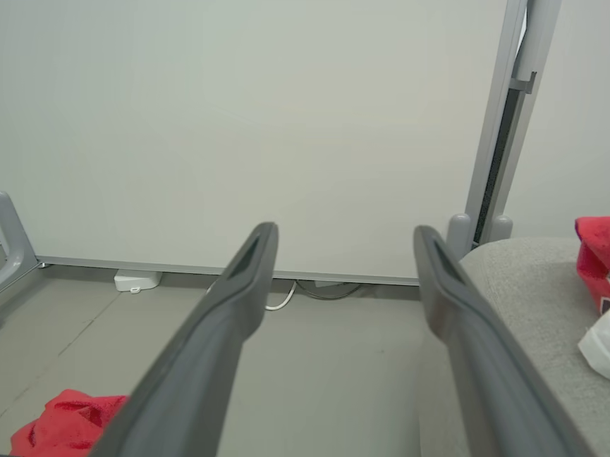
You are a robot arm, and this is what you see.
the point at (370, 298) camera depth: 794 mm
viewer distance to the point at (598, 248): 216 mm
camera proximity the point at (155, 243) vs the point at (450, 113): The point at (450, 113)
